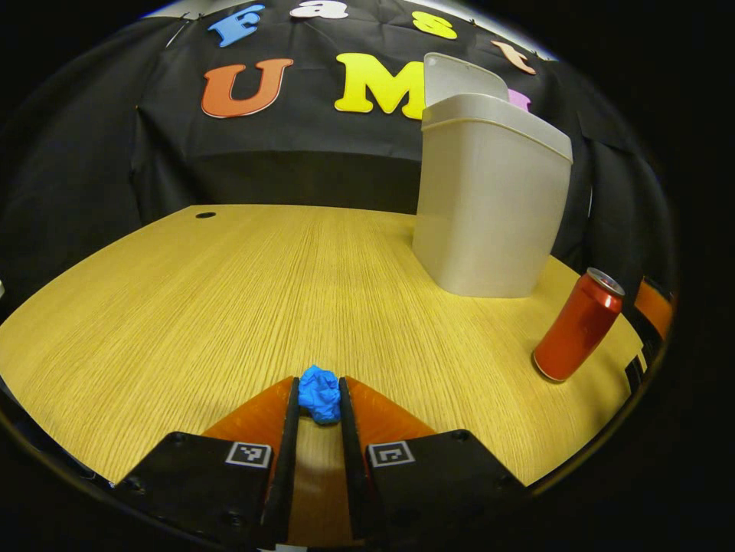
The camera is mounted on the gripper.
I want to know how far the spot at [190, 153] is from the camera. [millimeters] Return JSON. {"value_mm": 484}
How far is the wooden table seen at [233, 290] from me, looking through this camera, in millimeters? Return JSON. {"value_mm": 234}
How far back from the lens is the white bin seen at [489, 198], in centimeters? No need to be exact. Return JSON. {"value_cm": 24}
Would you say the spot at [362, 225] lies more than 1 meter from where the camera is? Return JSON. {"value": false}
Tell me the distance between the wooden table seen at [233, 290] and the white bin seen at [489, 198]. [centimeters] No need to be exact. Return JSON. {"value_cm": 31}
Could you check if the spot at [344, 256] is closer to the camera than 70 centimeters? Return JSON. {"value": true}
